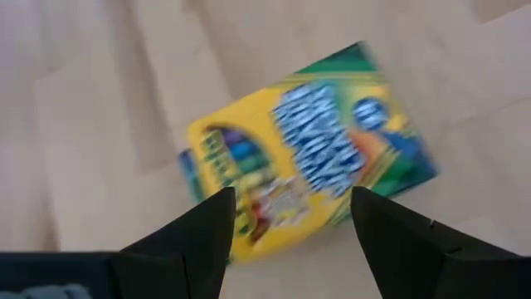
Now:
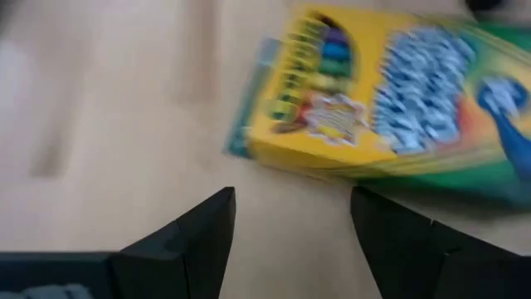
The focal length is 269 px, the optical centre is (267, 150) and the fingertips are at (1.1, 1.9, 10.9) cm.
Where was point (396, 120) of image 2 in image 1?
[325, 174]
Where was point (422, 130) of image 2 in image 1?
[346, 169]
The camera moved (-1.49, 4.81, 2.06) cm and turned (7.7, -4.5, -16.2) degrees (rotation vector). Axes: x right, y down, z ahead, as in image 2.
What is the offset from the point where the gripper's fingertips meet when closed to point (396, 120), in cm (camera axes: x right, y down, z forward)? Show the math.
Same point in image 1: (325, 174)
Lens distortion: small
Without the rotation = (325, 174) rotated by (-7.7, 4.5, 16.2) degrees = (334, 231)
Disparity in y = 231 - 120 = 111 px
Pixels from centre = 231 - 150 = 81 px
Depth = (focal length * move down - pixels from centre * move ahead) / disparity = (269 * 4.81 - 81 * 2.06) / 111 = (1293.89 - 166.86) / 111 = 1127.03 / 111 = 10.2 cm
Right of the camera = (x - centre x) * depth / focal length = (396 - 267) * 10.2 / 269 = 4.9 cm
Down from the camera = (y - centre y) * depth / focal length = (120 - 150) * 10.2 / 269 = -1.1 cm
From the fingertips = (right, down, depth) - fingertips = (4.9, -1.1, 10.2) - (1.1, 1.9, 10.9) = (3.8, -3.0, -0.7) cm
Between the fingers? no
